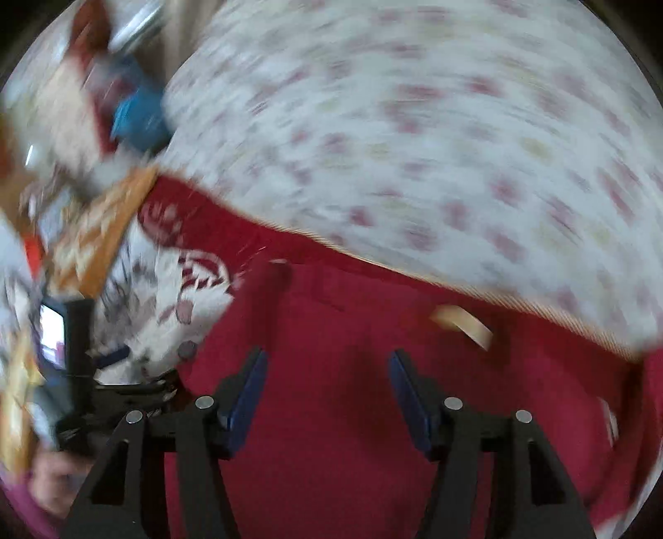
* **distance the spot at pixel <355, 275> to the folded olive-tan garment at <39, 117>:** Not visible.
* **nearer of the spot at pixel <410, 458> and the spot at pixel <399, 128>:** The spot at pixel <410, 458>.
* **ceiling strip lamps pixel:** Not found.
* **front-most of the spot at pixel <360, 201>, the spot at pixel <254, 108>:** The spot at pixel <360, 201>.
